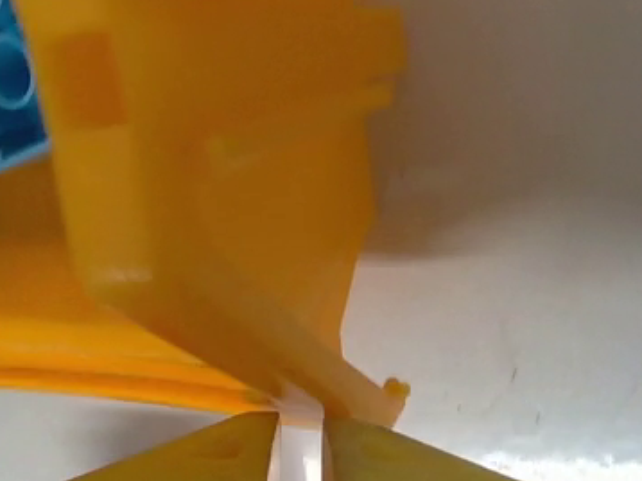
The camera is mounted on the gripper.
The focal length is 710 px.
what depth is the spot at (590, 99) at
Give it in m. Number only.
0.109

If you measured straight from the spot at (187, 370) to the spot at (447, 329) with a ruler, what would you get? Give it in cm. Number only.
4.9

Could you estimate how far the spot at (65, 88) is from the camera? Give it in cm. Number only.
5.2

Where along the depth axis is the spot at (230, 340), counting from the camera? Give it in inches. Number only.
2.7

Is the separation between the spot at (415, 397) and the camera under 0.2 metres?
yes

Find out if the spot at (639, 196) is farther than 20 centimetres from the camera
no

